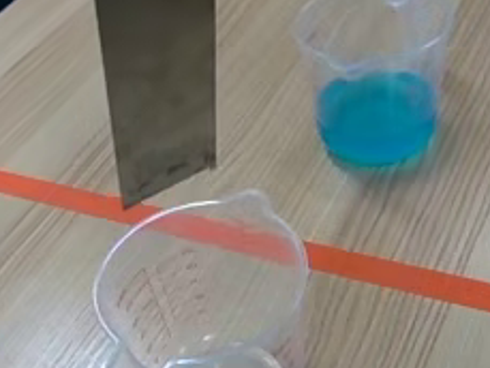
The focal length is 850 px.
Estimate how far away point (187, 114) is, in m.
0.269
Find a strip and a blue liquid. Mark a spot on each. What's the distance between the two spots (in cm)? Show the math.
Strip: pixel (463, 292), depth: about 44.4 cm
Blue liquid: pixel (377, 120), depth: about 50.2 cm
Offset in the image plane: about 10.4 cm
Depth offset = 50.2 - 44.4 = 5.8 cm
Distance = sqrt(offset in the image plane^2 + depth offset^2) = sqrt(10.4^2 + 5.8^2) = 11.9 cm
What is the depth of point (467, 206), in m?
0.491
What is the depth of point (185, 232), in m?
0.399
